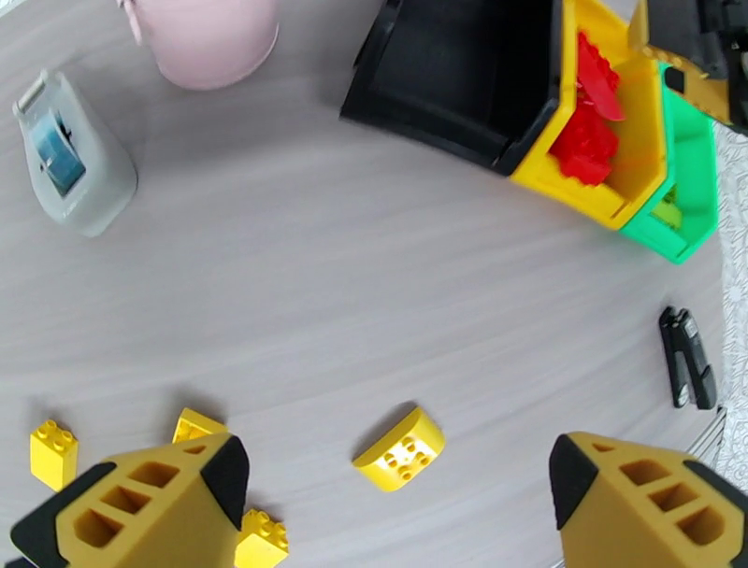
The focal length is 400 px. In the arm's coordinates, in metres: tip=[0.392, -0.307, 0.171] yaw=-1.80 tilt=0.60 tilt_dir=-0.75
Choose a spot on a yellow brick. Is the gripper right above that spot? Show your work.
Yellow brick: pixel (263, 543)
Spot straight below the gripper: (305, 360)
Gap right in the image ≈ -0.039 m
Gap up in the image ≈ -0.123 m
Image right, in the arm's axes = (cos(yaw), sin(yaw)) = (cos(-1.80), sin(-1.80)) = (-0.227, -0.974)
Image up, in the arm's axes = (-sin(yaw), cos(yaw)) = (0.974, -0.227)
Move = gap right × image right + gap up × image up = -0.039 × (-0.227, -0.974) + (-0.123) × (0.974, -0.227) = (-0.111, 0.066) m
Target = tip + move = (0.392, -0.307) + (-0.111, 0.066) = (0.281, -0.241) m
Length of the move = √((-0.111)² + 0.066²) = 0.129 m
Lined up (within 0.02 m)? 0.129 ≥ 0.02, so no
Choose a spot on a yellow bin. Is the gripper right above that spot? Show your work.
Yellow bin: pixel (611, 202)
Spot straight below the gripper: (305, 360)
Gap right in the image ≈ 0.221 m
Gap up in the image ≈ 0.113 m
Image right, in the arm's axes = (cos(yaw), sin(yaw)) = (cos(-1.80), sin(-1.80)) = (-0.227, -0.974)
Image up, in the arm's axes = (-sin(yaw), cos(yaw)) = (0.974, -0.227)
Move = gap right × image right + gap up × image up = 0.221 × (-0.227, -0.974) + 0.113 × (0.974, -0.227) = (0.060, -0.241) m
Target = tip + move = (0.392, -0.307) + (0.060, -0.241) = (0.452, -0.548) m
Length of the move = √(0.060² + (-0.241)²) = 0.248 m
Lined up (within 0.02 m)? 0.248 ≥ 0.02, so no
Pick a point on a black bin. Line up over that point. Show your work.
Black bin: pixel (458, 76)
Spot straight below the gripper: (305, 360)
Gap right in the image ≈ 0.105 m
Gap up in the image ≈ 0.206 m
Image right, in the arm's axes = (cos(yaw), sin(yaw)) = (cos(-1.80), sin(-1.80)) = (-0.227, -0.974)
Image up, in the arm's axes = (-sin(yaw), cos(yaw)) = (0.974, -0.227)
Move = gap right × image right + gap up × image up = 0.105 × (-0.227, -0.974) + 0.206 × (0.974, -0.227) = (0.177, -0.149) m
Target = tip + move = (0.392, -0.307) + (0.177, -0.149) = (0.569, -0.456) m
Length of the move = √(0.177² + (-0.149)²) = 0.231 m
Already lined up (within 0.02 m)? 0.231 ≥ 0.02, so no
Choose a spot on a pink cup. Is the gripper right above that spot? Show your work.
Pink cup: pixel (208, 44)
Spot straight below the gripper: (305, 360)
Gap right in the image ≈ -0.070 m
Gap up in the image ≈ 0.176 m
Image right, in the arm's axes = (cos(yaw), sin(yaw)) = (cos(-1.80), sin(-1.80)) = (-0.227, -0.974)
Image up, in the arm's axes = (-sin(yaw), cos(yaw)) = (0.974, -0.227)
Move = gap right × image right + gap up × image up = -0.070 × (-0.227, -0.974) + 0.176 × (0.974, -0.227) = (0.187, 0.028) m
Target = tip + move = (0.392, -0.307) + (0.187, 0.028) = (0.579, -0.279) m
Length of the move = √(0.187² + 0.028²) = 0.189 m
Lined up (within 0.02 m)? 0.189 ≥ 0.02, so no
